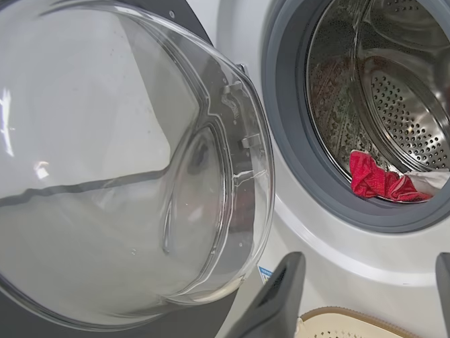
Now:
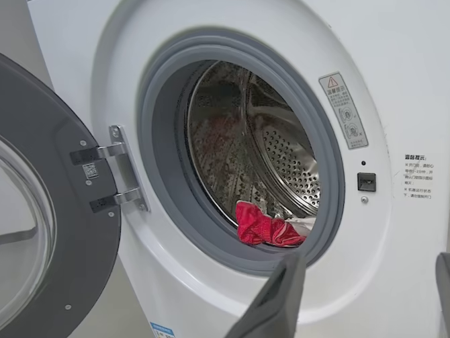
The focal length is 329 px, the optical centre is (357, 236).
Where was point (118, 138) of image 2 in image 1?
[242, 75]
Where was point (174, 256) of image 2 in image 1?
[287, 204]
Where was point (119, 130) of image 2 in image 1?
[243, 68]
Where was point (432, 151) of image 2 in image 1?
out of view
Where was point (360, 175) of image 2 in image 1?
out of view
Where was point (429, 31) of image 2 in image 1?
out of view
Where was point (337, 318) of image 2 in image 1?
out of view
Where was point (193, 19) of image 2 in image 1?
out of view
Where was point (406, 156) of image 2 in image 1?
out of view
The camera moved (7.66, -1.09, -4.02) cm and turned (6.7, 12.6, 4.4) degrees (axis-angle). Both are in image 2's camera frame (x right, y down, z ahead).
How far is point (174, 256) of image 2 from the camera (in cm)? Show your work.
In image 1: (287, 204)
Lens distortion: small
Without the rotation = (287, 204) rotated by (-6.7, -12.6, -4.4) degrees = (206, 251)
Shift in x = 206 - 174 = 32 px
Pixels from centre = 206 - 357 = -151 px
Depth = (focal length · move right - pixels from centre · move ahead) / shift = (329 · 7.66 - (-151) · (-4.02)) / 32 = (2520.14 - 607.02) / 32 = 1913.12 / 32 = 59.8 cm
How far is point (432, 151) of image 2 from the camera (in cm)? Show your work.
In image 1: out of view, so can't triangulate
Depth by eye ≈ 33.3 cm
